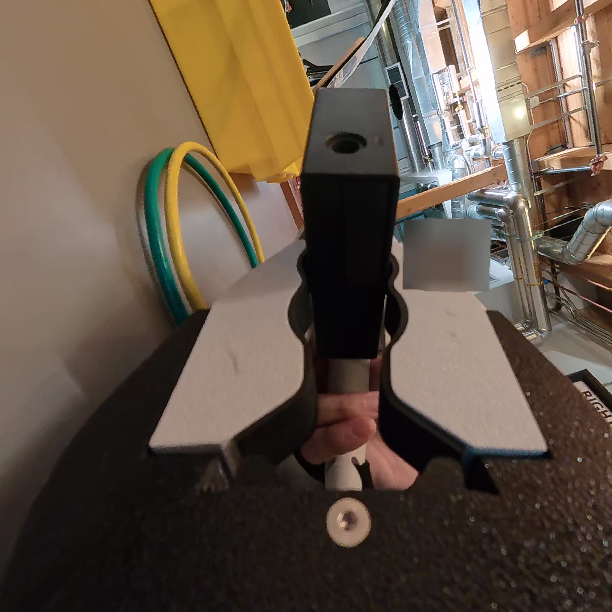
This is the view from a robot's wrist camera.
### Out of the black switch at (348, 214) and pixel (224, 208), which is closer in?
The black switch at (348, 214).

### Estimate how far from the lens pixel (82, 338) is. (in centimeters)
12.5 cm.

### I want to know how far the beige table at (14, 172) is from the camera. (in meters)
0.120 m.

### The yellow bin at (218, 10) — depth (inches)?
11.4 in.

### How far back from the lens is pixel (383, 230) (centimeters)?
9.5 cm.

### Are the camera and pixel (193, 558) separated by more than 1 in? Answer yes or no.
Yes.

